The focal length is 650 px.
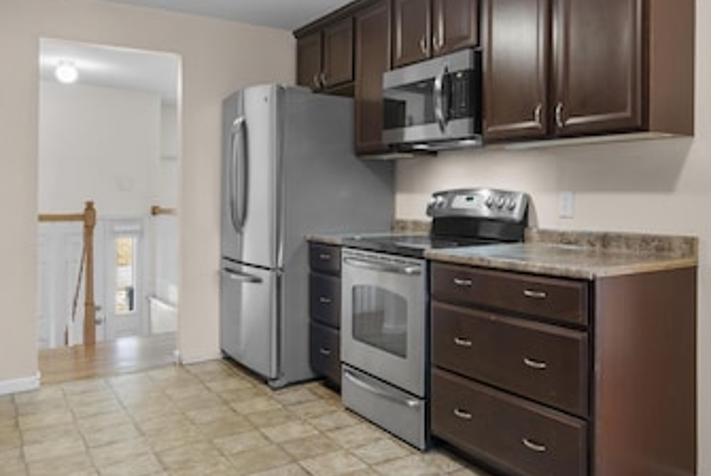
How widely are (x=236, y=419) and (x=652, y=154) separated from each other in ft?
7.53

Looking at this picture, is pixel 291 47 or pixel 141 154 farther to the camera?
pixel 141 154

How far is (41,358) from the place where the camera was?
4686 millimetres

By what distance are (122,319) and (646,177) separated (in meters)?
6.53

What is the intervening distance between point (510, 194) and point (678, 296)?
109 centimetres

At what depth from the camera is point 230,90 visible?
4.46m

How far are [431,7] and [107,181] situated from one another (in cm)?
514

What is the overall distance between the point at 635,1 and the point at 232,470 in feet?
7.71

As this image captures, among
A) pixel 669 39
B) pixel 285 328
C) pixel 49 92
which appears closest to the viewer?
pixel 669 39

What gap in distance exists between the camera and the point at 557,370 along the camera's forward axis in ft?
6.85

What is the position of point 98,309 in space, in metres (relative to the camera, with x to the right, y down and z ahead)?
(-2.61, 0.72, 7.29)

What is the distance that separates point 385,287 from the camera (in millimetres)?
3003

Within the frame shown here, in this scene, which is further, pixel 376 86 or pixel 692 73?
pixel 376 86

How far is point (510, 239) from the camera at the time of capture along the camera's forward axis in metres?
3.09

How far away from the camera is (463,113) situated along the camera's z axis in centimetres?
292

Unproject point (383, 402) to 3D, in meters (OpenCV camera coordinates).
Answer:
(0.14, 0.76, 3.06)

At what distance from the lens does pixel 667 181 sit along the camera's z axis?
235cm

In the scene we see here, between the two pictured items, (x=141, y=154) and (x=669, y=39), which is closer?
(x=669, y=39)

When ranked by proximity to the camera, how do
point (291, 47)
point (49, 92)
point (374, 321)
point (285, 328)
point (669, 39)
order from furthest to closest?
point (49, 92), point (291, 47), point (285, 328), point (374, 321), point (669, 39)

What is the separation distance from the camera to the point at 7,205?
3.91 m

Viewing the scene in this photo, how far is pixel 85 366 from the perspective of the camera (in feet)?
14.6

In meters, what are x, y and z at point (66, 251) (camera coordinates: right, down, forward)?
(-2.86, 0.12, 7.12)

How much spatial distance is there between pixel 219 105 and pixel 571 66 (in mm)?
2681
